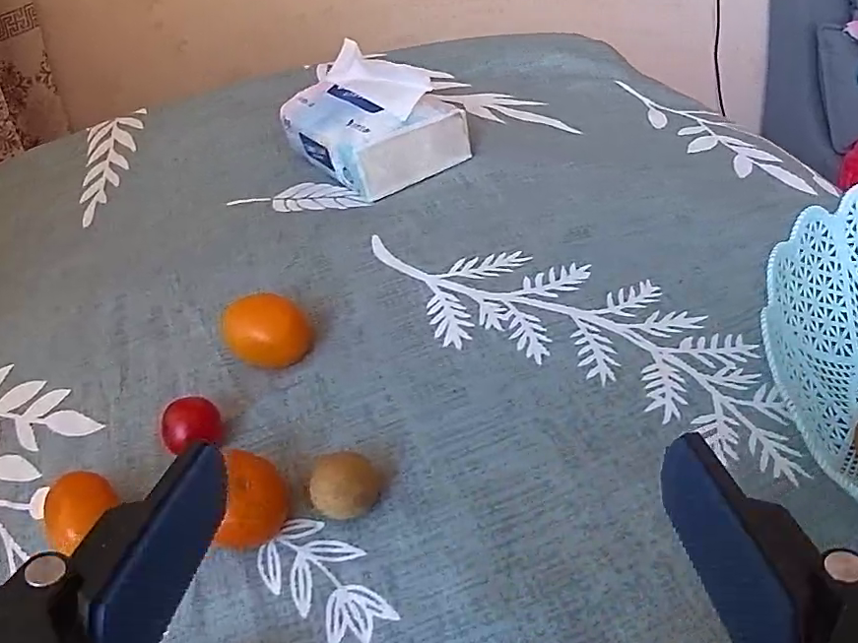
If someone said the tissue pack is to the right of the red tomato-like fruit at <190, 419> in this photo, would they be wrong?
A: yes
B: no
B
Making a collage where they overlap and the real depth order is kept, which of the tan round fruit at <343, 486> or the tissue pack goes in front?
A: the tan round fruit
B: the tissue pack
A
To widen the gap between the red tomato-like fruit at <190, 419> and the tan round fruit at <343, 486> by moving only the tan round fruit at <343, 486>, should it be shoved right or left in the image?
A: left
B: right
B
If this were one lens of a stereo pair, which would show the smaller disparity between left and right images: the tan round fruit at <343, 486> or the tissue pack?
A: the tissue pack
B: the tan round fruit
A
